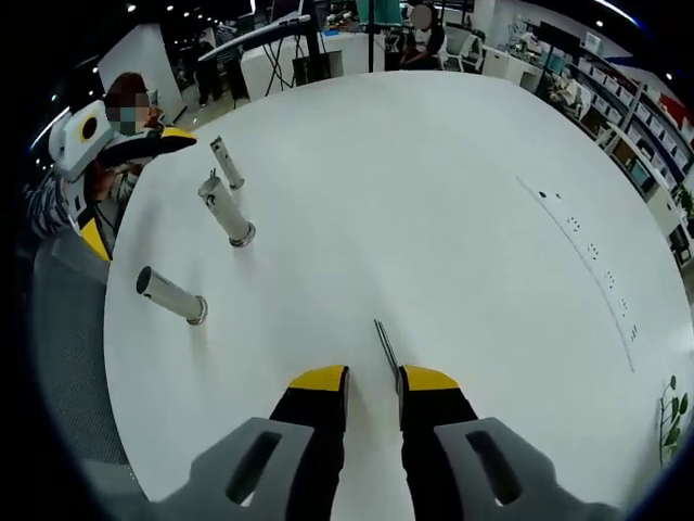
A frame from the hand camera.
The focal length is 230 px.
Estimate how far from the lens the loose cotter pin at x=385, y=345 is. Tell me briefly.
Answer:
It's about 14.1 cm away.
Estimate how far from the lens the table at x=466, y=185 is. Tell me briefly.
Answer:
It's about 20.9 cm away.
Estimate how far from the lens the spot at pixel x=330, y=337 is. Tell me briefly.
Answer:
It's about 14.5 cm away.
Estimate how far from the lens the spot at pixel x=474, y=221 is. Tell me briefly.
Answer:
It's about 18.6 cm away.
Estimate how far from the lens the spot at pixel x=220, y=215 is. Tell me briefly.
Answer:
It's about 14.8 cm away.
Estimate how far from the lens the spot at pixel x=331, y=302 is. Tell me briefly.
Answer:
It's about 15.7 cm away.
Give me the depth of the spot at pixel x=300, y=330. Tell me briefly.
Answer:
14.8 cm or so.
